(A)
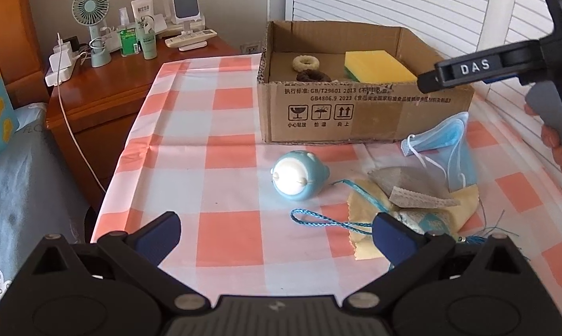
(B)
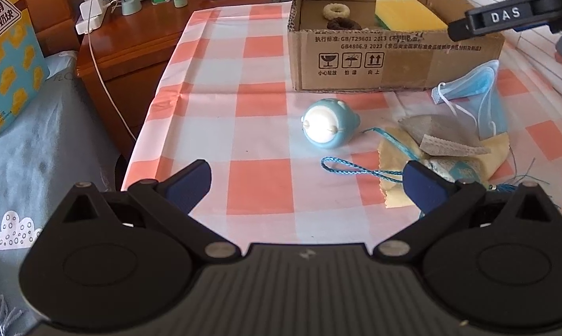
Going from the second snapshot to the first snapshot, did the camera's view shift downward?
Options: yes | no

no

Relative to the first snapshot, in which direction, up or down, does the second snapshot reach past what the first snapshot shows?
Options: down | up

down

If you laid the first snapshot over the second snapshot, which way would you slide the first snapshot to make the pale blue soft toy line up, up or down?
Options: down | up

up

